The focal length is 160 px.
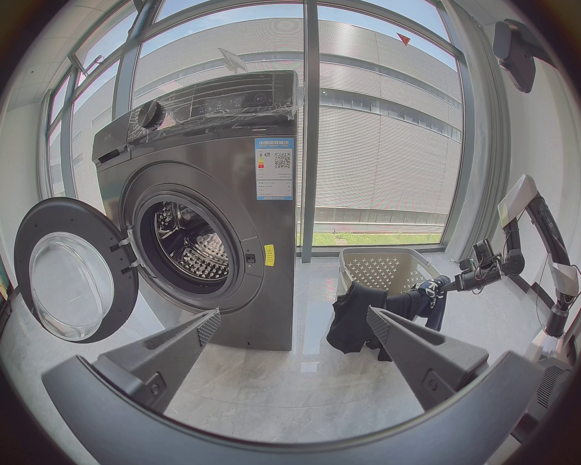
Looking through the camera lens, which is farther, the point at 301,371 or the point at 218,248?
the point at 218,248

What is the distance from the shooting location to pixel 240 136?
23.7cm

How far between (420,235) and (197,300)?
1.744m

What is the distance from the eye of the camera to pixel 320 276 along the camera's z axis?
99.2 centimetres

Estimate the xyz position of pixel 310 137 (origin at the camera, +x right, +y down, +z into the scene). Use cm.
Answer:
(11.4, -52.5, 78.8)

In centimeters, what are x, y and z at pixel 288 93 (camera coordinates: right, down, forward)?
(-0.3, -22.5, 20.3)

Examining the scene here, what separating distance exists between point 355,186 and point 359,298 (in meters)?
0.868

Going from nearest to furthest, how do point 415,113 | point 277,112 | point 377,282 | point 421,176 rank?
point 277,112 → point 377,282 → point 415,113 → point 421,176

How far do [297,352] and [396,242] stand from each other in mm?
1244

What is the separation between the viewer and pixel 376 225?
1.185 meters

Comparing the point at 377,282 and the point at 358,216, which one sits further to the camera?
the point at 358,216

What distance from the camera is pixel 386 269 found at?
654 millimetres

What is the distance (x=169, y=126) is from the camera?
0.710 ft

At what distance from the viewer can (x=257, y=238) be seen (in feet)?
1.064

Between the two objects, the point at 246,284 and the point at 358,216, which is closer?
the point at 246,284

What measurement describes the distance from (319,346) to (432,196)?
1475 mm

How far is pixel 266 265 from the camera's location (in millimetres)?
346

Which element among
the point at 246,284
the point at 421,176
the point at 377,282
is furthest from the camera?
the point at 421,176

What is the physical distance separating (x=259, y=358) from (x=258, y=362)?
0.019 m

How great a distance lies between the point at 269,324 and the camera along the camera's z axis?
0.447m

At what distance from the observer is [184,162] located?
10.08 inches

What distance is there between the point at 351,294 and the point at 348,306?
0.041m

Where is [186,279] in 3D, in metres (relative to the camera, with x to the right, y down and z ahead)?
(-0.351, 0.160, 0.458)
